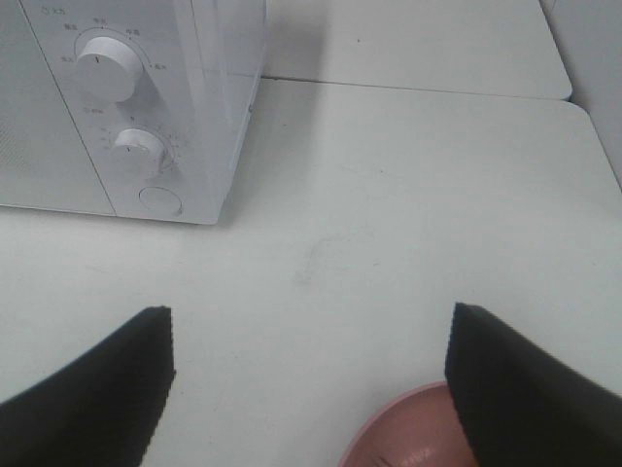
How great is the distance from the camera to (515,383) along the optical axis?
88mm

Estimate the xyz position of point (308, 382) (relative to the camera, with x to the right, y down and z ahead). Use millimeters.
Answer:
(-2, 128, 372)

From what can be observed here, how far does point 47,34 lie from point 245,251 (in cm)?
22.7

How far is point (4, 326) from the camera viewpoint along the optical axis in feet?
1.292

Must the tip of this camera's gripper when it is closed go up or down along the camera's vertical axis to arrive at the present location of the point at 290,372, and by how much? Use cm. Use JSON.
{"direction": "down", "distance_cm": 9.0}

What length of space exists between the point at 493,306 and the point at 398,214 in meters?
0.121

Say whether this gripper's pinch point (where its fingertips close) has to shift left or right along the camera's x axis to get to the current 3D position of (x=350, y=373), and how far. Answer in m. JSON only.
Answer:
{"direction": "right", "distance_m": 0.030}

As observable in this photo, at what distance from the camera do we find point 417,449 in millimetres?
343

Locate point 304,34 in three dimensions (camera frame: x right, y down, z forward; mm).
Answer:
(-9, -245, 663)

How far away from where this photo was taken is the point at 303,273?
431 millimetres

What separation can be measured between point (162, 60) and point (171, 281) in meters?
0.195

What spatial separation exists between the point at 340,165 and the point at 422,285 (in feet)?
0.518

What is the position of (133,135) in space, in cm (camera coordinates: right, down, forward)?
(-12.9, -5.7, 35.4)

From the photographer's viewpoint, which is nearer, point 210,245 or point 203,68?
point 203,68

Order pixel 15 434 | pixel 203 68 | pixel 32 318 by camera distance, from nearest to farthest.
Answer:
pixel 15 434, pixel 203 68, pixel 32 318

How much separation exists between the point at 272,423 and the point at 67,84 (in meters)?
0.277

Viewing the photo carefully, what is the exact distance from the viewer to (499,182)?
50.7 cm

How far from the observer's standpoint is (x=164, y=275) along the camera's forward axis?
42.7 cm

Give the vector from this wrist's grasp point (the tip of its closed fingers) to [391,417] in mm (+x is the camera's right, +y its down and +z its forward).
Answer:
(56, 112, 223)

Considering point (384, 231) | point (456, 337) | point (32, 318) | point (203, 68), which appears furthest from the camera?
point (384, 231)

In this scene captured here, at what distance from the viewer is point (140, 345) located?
97 mm

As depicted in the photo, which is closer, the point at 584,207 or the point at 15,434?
the point at 15,434

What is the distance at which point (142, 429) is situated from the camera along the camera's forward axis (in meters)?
0.100

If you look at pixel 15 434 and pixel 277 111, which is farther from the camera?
pixel 277 111

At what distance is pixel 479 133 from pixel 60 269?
17.71 inches

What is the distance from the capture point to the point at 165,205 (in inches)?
16.69

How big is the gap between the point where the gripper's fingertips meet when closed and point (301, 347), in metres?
0.279
